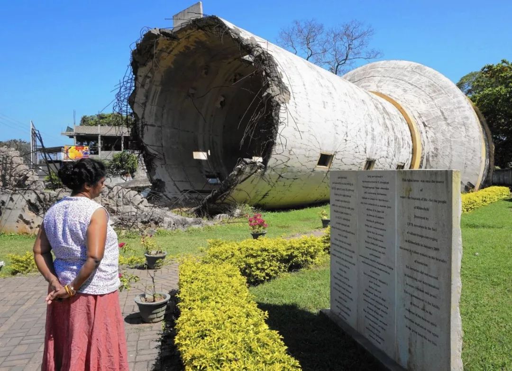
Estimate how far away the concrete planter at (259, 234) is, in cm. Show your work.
Edges: (250, 234), (266, 232)
Real size: about 35.7 cm
Size in the image = sqrt((266 - 250)^2 + (234 - 232)^2) = 16 px
Focal length: about 390 px
Distance from the camera = focal length * real size / size in the image = 390 * 35.7 / 16 = 870.2 cm
